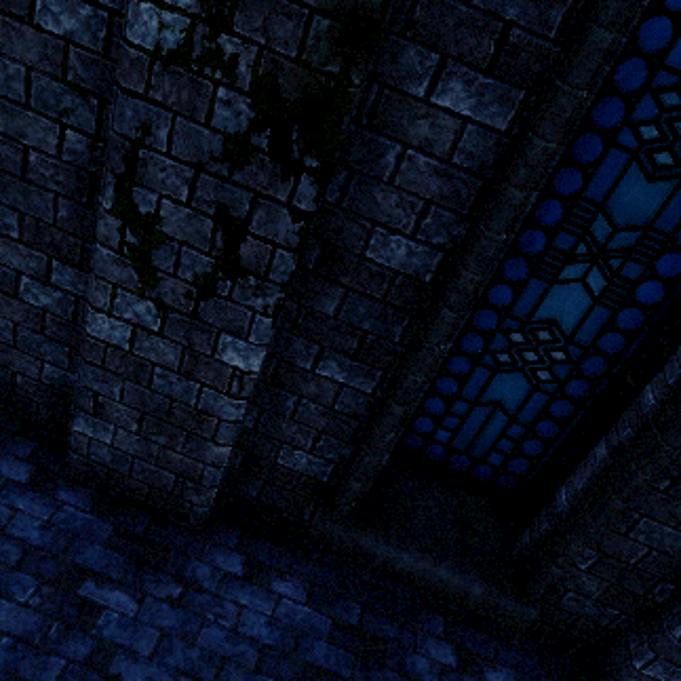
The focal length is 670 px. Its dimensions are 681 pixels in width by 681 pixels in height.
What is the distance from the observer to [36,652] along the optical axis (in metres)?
3.25

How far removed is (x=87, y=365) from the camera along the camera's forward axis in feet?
12.4

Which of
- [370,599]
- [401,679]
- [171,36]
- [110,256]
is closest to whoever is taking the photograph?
[171,36]

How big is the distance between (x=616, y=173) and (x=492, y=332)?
1013 millimetres

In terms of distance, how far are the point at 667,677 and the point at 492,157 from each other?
3.32 metres

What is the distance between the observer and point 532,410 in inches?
166

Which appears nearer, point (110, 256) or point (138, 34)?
point (138, 34)

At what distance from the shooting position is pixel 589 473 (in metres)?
3.79

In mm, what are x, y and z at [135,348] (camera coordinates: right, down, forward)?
(-1128, 61, 3659)

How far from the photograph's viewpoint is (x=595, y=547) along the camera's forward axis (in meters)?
4.05

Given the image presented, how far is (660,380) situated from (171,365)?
2547 mm

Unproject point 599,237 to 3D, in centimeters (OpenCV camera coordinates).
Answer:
(131, -50, 367)

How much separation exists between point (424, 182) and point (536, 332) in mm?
1227

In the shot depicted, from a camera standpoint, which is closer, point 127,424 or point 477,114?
point 477,114

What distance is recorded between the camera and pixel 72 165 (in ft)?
11.6

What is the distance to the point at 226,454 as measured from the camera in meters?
3.94

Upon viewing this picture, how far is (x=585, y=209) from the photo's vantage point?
3621mm

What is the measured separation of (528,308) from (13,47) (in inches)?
115

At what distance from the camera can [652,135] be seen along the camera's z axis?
3.42 meters

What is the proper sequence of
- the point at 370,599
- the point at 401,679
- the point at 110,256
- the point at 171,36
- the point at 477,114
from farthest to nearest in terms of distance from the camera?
the point at 370,599, the point at 401,679, the point at 110,256, the point at 477,114, the point at 171,36

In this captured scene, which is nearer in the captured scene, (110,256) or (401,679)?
(110,256)

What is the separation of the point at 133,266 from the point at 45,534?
175 cm

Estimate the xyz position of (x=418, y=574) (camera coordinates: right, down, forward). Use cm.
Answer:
(47, 145, 403)
